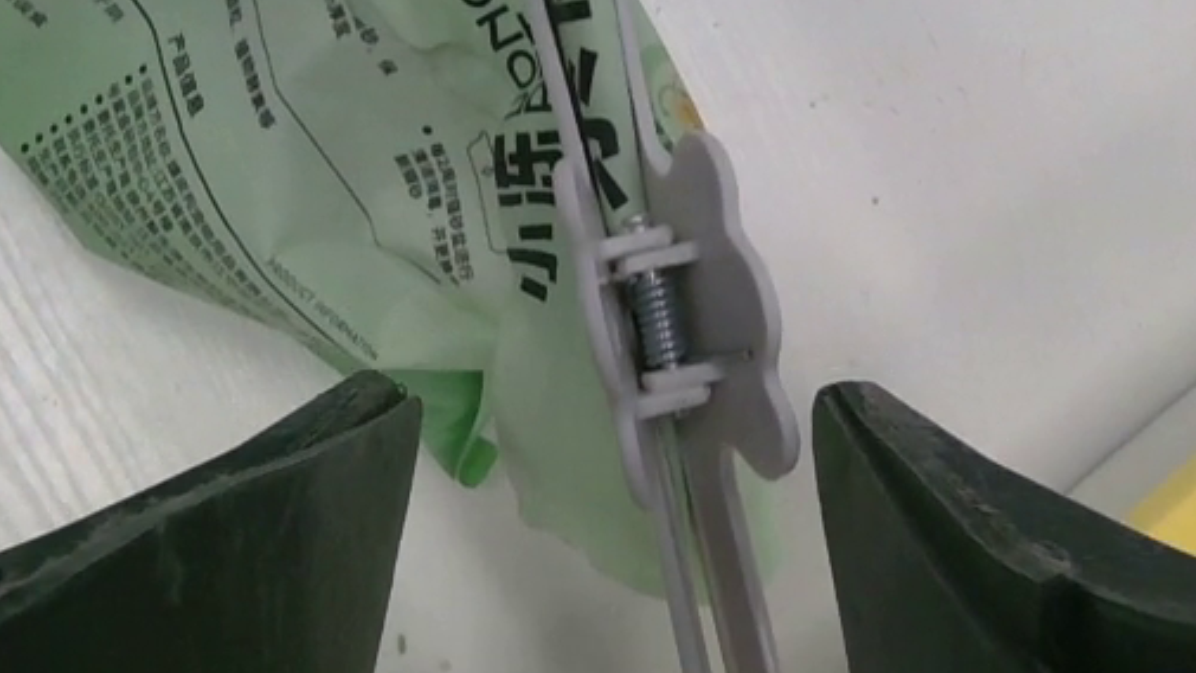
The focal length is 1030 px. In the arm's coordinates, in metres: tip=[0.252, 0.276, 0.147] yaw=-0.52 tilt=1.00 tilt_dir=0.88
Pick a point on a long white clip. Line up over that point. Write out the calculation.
Long white clip: pixel (669, 268)
Spot straight below the gripper: (608, 394)
Gap right in the image ≈ 0.008 m
Gap up in the image ≈ 0.018 m
Image right, in the arm's axes = (cos(yaw), sin(yaw)) = (cos(-0.52), sin(-0.52)) = (0.868, -0.497)
Image up, in the arm's axes = (-sin(yaw), cos(yaw)) = (0.497, 0.868)
Move = gap right × image right + gap up × image up = 0.008 × (0.868, -0.497) + 0.018 × (0.497, 0.868) = (0.016, 0.012) m
Target = tip + move = (0.252, 0.276) + (0.016, 0.012) = (0.268, 0.288) m
Length of the move = √(0.016² + 0.012²) = 0.02000 m
Lined up already (within 0.02 m)? 0.02000 ≥ 0.02, so no
